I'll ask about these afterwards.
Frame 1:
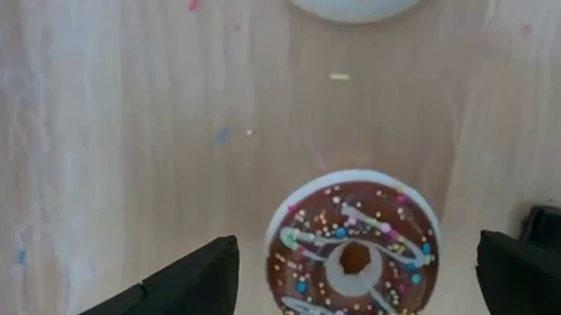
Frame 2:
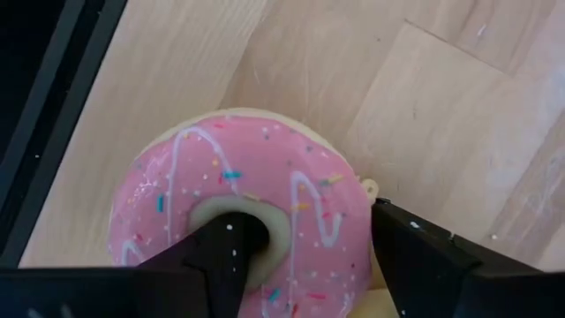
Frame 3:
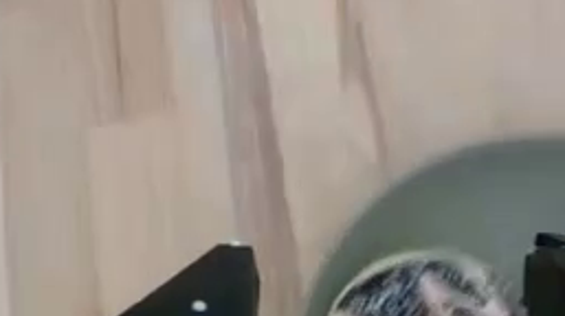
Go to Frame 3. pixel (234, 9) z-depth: 0.34 m.
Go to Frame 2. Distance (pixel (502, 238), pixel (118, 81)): 0.16 m.
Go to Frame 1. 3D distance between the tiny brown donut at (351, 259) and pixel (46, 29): 0.10 m.
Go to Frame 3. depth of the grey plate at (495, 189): 0.28 m.
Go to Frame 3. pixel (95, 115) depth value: 0.35 m.
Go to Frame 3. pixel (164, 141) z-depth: 0.34 m.
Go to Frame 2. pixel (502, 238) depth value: 0.11 m.
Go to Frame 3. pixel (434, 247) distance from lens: 0.29 m.
